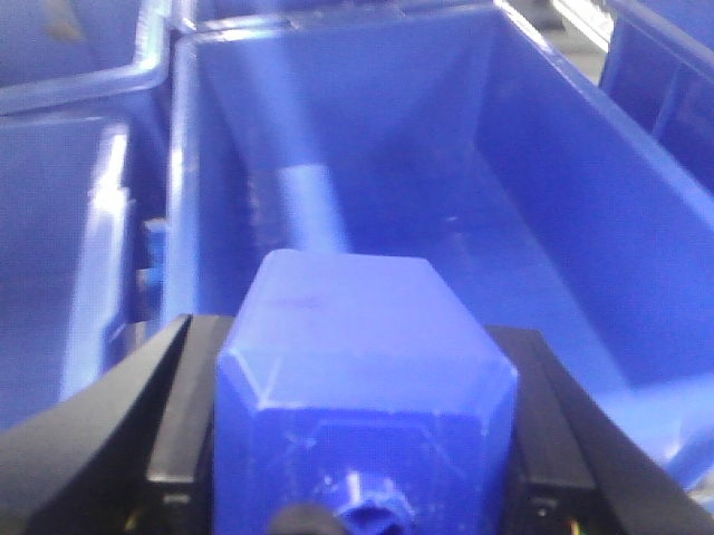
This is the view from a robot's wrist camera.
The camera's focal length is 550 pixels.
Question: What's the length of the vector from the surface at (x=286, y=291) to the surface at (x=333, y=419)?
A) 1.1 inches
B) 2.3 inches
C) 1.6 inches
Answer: C) 1.6 inches

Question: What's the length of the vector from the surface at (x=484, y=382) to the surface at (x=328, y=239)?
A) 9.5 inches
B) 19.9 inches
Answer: B) 19.9 inches

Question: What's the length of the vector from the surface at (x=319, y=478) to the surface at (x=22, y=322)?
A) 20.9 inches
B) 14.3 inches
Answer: A) 20.9 inches

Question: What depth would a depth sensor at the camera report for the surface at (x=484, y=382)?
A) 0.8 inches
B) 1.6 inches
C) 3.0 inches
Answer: C) 3.0 inches

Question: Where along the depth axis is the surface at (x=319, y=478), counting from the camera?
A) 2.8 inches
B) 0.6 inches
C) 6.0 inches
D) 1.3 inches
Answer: A) 2.8 inches

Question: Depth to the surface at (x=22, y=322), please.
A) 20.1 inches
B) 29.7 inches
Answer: A) 20.1 inches

